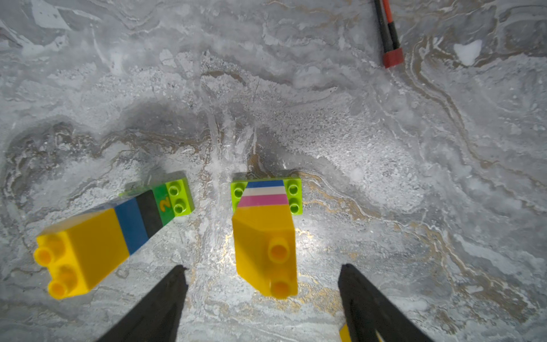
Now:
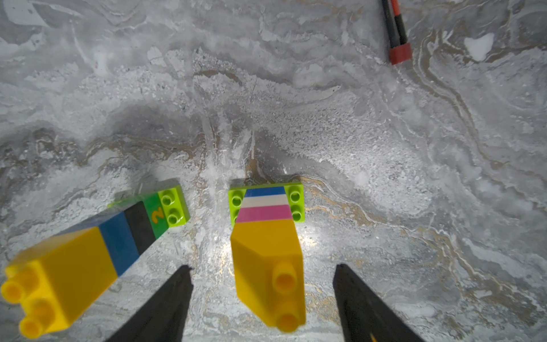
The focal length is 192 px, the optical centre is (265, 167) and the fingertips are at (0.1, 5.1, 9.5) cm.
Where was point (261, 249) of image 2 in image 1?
[259, 225]
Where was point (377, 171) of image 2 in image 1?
[371, 168]
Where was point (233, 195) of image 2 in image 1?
[235, 187]
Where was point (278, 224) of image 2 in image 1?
[275, 208]
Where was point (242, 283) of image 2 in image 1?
[242, 256]
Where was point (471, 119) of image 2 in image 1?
[461, 120]
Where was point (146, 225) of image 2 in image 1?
[154, 214]
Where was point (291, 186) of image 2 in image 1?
[289, 180]
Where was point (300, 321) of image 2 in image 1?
[293, 290]
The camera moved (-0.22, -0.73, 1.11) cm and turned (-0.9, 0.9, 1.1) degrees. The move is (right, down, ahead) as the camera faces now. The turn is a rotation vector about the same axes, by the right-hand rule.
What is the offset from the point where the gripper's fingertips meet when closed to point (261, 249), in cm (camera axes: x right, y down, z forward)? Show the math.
In image 1: (259, 225)
Lens distortion: small
Without the rotation = (259, 225) rotated by (0.9, -0.9, -1.1) degrees = (257, 222)
Shift in y = 222 − 249 = -27 px
Pixels from centre = 222 − 167 = 55 px
Depth = (focal length × move down − pixels from centre × move ahead) / shift = (192 × (-0.73) − 55 × 1.11) / (-27) = (-140.16 − 61.05) / (-27) = -201.21 / (-27) = 7.5 cm
Right of the camera ≈ -0.1 cm
Down from the camera ≈ 3.0 cm
Offset = (right, down, depth) − fingertips = (-0.1, 3.0, 7.5) − (0.1, 5.1, 9.5) = (-0.2, -2.1, -2.0) cm
Would closing now pinch that exact spot? no
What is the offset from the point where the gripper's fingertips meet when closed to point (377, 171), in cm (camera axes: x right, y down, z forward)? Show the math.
In image 1: (371, 168)
Lens distortion: small
Without the rotation = (371, 168) rotated by (0.9, -0.9, -1.1) degrees = (367, 163)
Shift in x = 367 − 377 = -10 px
Pixels from centre = 367 − 265 = 102 px
Depth = (focal length × move right − pixels from centre × move ahead) / shift = (192 × (-0.22) − 102 × 1.11) / (-10) = (-42.24 − 113.22) / (-10) = -155.46 / (-10) = 15.5 cm
Right of the camera = (x − centre x) × depth / focal length = (377 − 265) × 15.5 / 192 = 9.0 cm
Down from the camera = (y − centre y) × depth / focal length = (171 − 167) × 15.5 / 192 = 0.3 cm
Offset = (right, down, depth) − fingertips = (9.0, 0.3, 15.5) − (0.1, 5.1, 9.5) = (8.9, -4.8, 6.0) cm
Would closing now pinch that exact spot? no
